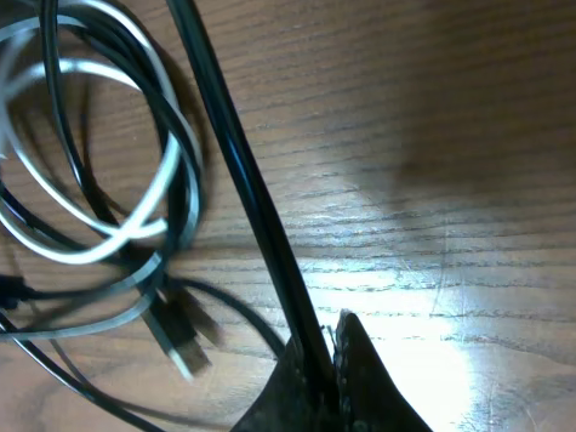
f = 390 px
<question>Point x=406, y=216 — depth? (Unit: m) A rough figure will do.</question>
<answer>0.13</answer>
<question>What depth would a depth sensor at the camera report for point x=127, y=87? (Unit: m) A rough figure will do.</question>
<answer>0.15</answer>
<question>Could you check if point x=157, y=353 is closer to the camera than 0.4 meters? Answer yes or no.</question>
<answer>yes</answer>
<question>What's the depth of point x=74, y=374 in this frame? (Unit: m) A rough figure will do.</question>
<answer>0.21</answer>
